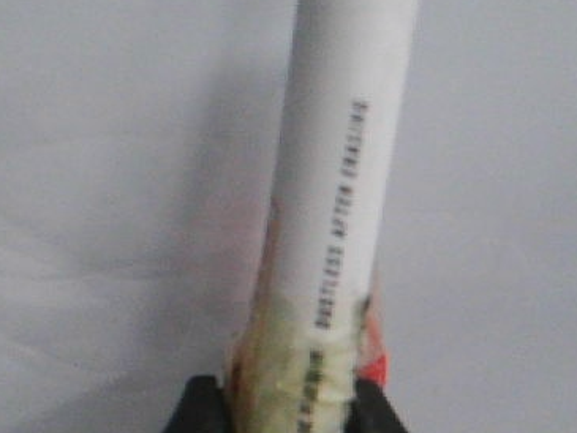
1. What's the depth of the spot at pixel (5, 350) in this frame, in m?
0.132 m.
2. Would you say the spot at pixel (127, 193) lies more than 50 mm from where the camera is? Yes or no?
Yes.
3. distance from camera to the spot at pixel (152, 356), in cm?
14.2 cm.
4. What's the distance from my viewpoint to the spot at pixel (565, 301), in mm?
171 mm.
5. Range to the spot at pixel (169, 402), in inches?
5.9 in.
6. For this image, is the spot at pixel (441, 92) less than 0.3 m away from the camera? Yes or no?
Yes.
